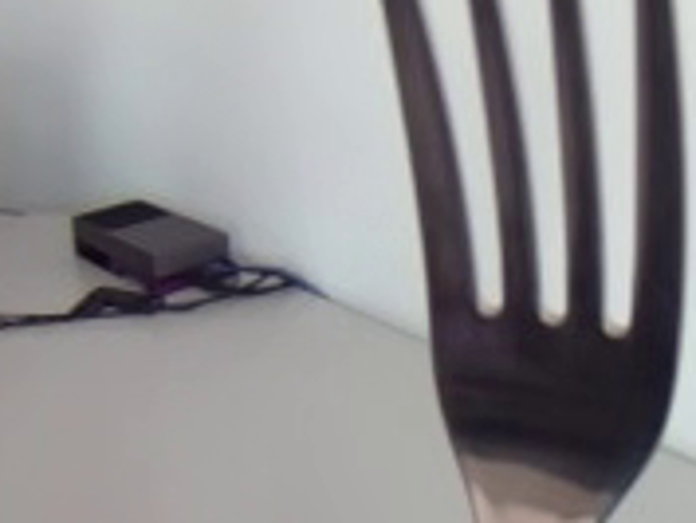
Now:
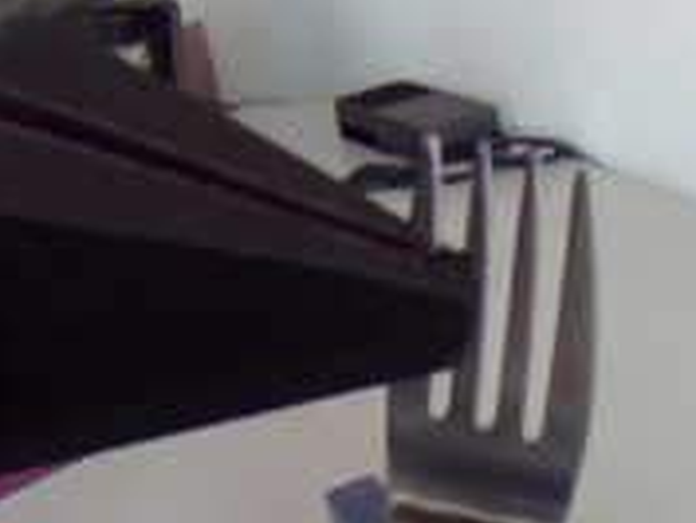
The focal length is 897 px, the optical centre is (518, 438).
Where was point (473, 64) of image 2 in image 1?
[209, 182]
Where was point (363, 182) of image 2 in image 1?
[95, 308]
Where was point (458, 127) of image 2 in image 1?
[188, 253]
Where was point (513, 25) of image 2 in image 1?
[249, 148]
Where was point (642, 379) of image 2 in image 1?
[365, 514]
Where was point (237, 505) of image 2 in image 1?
out of view
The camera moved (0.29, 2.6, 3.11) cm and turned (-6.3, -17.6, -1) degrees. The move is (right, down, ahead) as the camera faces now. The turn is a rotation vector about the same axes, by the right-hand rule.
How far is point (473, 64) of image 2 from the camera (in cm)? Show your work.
In image 1: (209, 182)
Lens distortion: too large to triangulate
Depth by eye ≈ 114.8 cm
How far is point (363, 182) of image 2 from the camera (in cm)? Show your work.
In image 1: (95, 308)
Lens distortion: too large to triangulate
Depth by eye ≈ 102.1 cm
